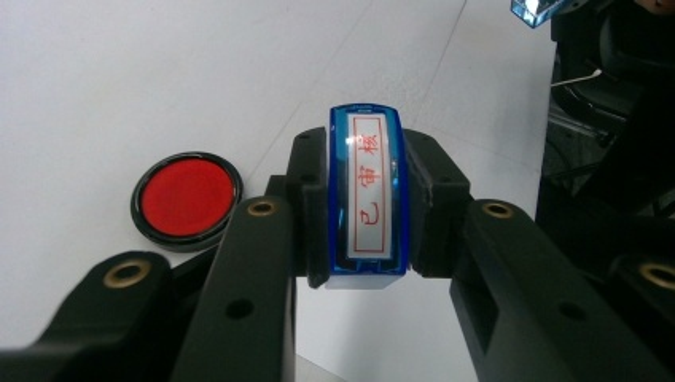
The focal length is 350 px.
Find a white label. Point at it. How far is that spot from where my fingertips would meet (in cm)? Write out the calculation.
Where the fingertips would meet: pixel (352, 176), depth: about 10.8 cm
White label: pixel (368, 244), depth: about 9.6 cm
Forward = object depth - fingertip depth = 9.6 - 10.8 = -1.2 cm
Right of the fingertips: about 0.4 cm
Down from the fingertips: about 1.9 cm
Distance = sqrt(forward^2 + right^2 + down^2) = sqrt((-1.2)^2 + 0.4^2 + 1.9^2) = 2.3 cm
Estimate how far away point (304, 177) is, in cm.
8.7
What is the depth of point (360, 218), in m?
0.10
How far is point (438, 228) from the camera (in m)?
0.09
